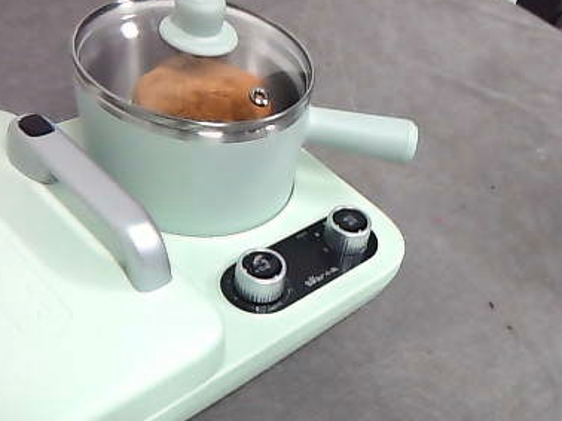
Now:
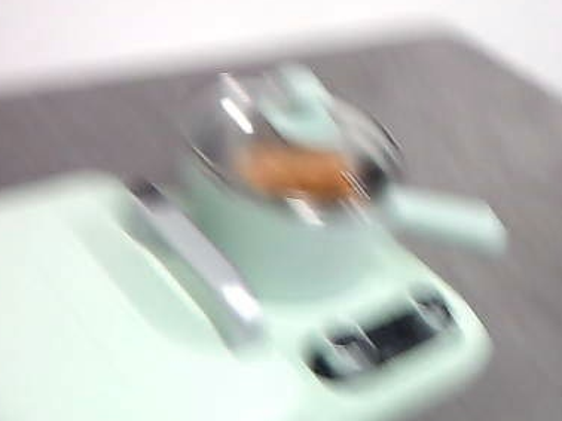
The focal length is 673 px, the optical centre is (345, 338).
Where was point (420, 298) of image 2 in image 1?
[336, 217]
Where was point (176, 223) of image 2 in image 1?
[71, 160]
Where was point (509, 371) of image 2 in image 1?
[434, 283]
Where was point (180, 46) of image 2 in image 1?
out of view
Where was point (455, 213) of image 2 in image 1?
[366, 126]
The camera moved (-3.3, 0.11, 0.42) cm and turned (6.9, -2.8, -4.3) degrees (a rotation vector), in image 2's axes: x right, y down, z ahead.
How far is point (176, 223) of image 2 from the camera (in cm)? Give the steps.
In image 1: (71, 160)
Lens distortion: small
Corrected for the turn = (71, 160) rotated by (-6.9, 2.8, 4.3) degrees = (125, 229)
Shift in x = 125 - 176 = -51 px
Pixels from centre = 125 - 345 = -220 px
Depth = (focal length × move right - pixels from centre × move ahead) / shift = (673 × (-3.3) - (-220) × 0.42) / (-51) = (-2220.9 - (-92.4)) / (-51) = -2128.5 / (-51) = 41.7 cm
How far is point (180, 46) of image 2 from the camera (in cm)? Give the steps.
In image 1: out of view, so can't triangulate
Estimated depth ≈ 84.1 cm
